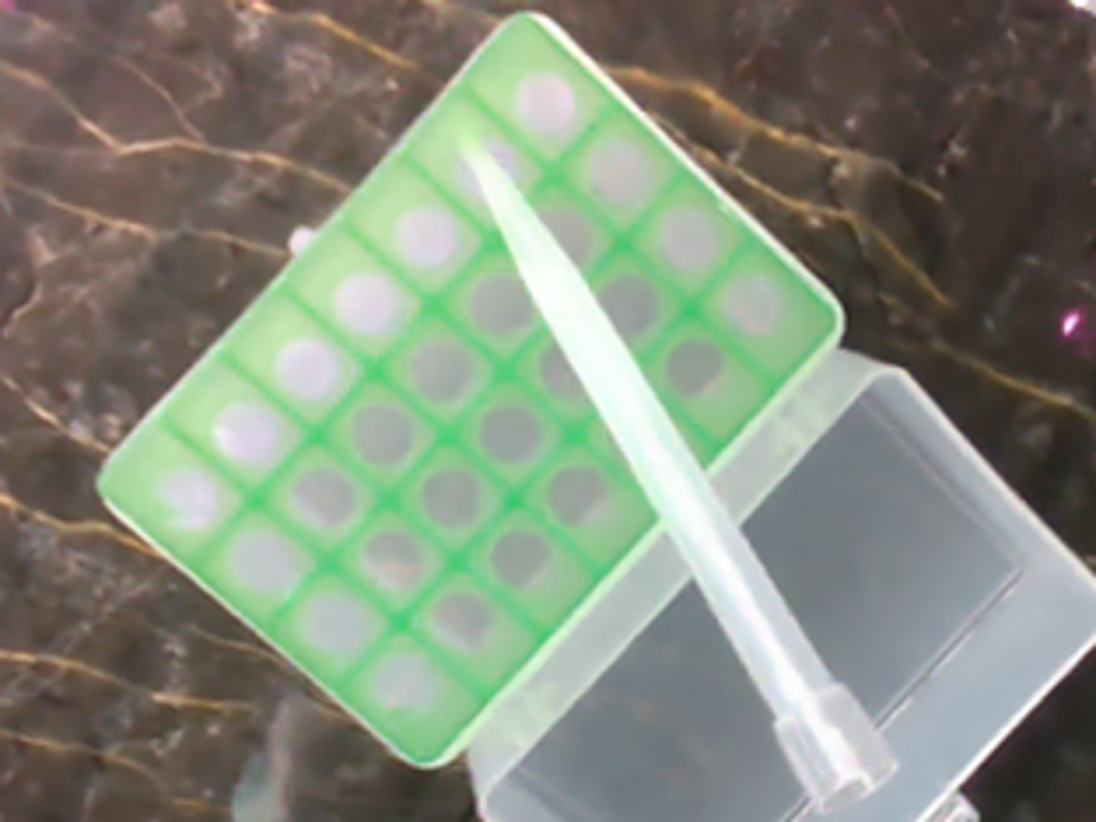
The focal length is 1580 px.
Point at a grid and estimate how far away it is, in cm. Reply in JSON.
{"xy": [372, 473], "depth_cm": 30.7}
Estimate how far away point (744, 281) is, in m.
0.305
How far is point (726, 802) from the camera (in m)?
0.450
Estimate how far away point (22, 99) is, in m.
0.414
